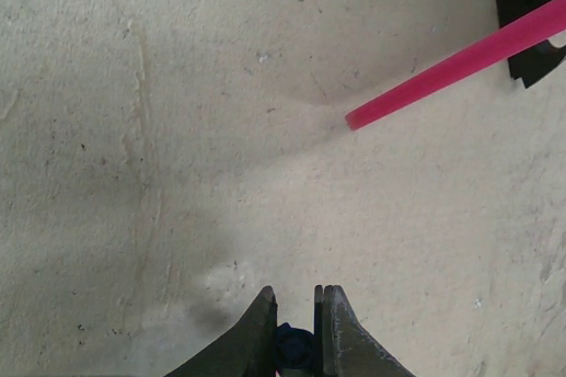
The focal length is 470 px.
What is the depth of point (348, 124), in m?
0.18
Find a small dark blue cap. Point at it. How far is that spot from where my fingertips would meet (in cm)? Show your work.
Where the fingertips would meet: pixel (305, 293), depth ≈ 14.8 cm
Small dark blue cap: pixel (297, 347), depth ≈ 12.1 cm
Forward = object depth - fingertip depth = 12.1 - 14.8 = -2.7 cm
Right of the fingertips ≈ -0.1 cm
Down from the fingertips ≈ 1.0 cm
Total distance = √(forward² + right² + down²) = √((-2.7)² + (-0.1)² + 1.0²) = 2.9 cm
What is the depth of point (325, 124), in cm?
18.2
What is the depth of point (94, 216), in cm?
13.5
